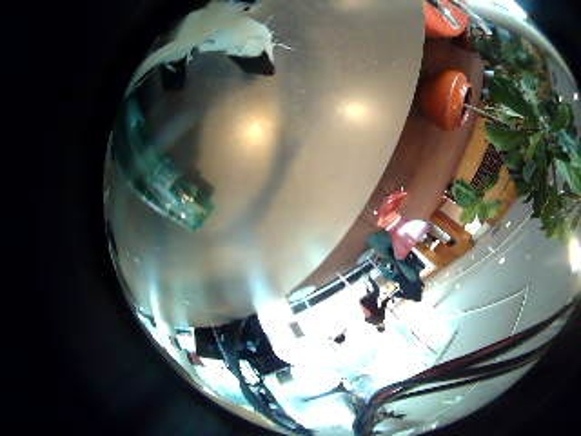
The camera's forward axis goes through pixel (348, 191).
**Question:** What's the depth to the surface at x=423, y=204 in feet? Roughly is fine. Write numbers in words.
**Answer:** twelve feet

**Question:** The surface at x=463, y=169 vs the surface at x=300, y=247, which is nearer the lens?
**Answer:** the surface at x=300, y=247

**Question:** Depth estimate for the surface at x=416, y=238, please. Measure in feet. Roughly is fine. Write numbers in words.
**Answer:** four feet

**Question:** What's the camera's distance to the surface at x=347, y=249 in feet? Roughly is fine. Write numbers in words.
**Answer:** seven feet

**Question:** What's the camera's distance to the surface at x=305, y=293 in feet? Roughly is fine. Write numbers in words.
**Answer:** eight feet

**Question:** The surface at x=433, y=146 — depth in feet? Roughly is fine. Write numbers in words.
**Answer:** seven feet

